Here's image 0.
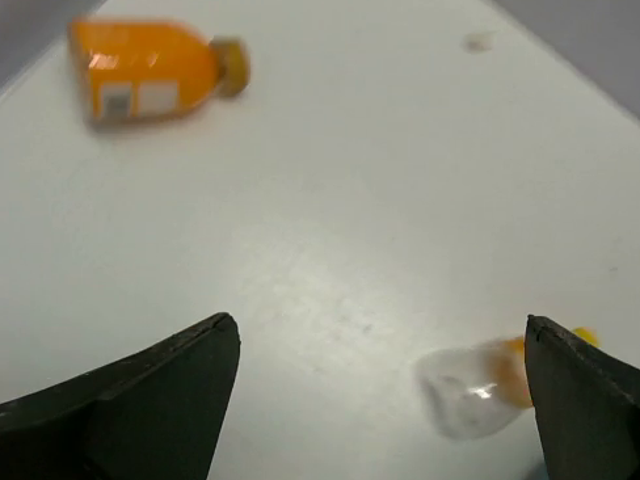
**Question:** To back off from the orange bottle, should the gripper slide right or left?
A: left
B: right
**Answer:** B

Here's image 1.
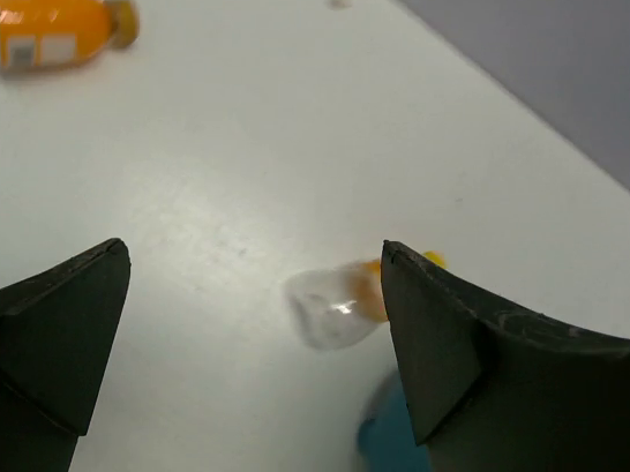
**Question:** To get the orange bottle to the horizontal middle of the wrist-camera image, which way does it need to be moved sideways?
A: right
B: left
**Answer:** A

